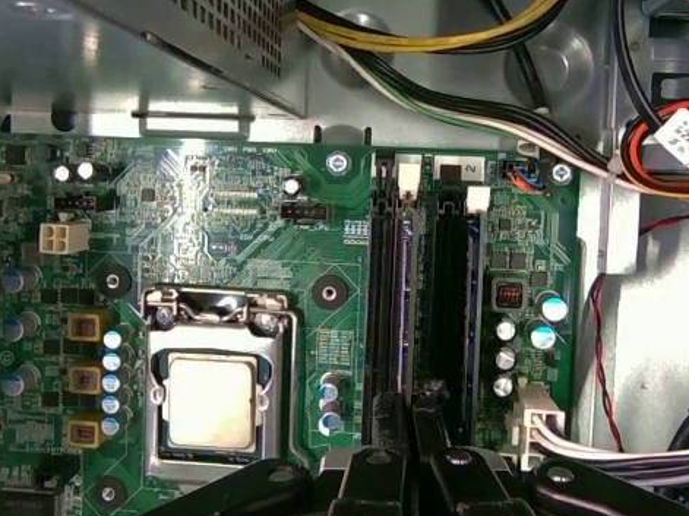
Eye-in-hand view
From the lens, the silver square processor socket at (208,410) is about 19 cm away.
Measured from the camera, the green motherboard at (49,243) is 19 cm away.
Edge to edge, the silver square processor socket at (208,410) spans 3 cm.
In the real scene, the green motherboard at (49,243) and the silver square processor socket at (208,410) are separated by 8 cm, point to point.
